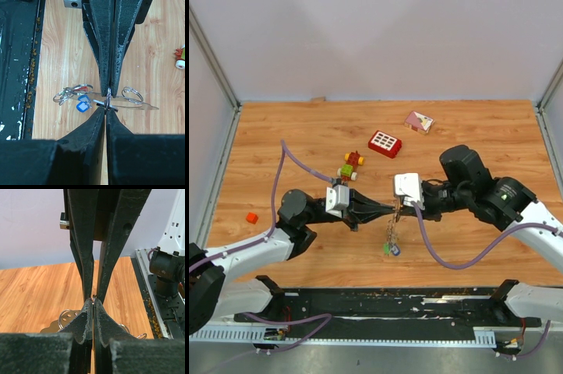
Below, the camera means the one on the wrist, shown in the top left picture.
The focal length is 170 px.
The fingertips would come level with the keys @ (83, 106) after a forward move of 13.2 cm.
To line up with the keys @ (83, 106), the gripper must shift left.
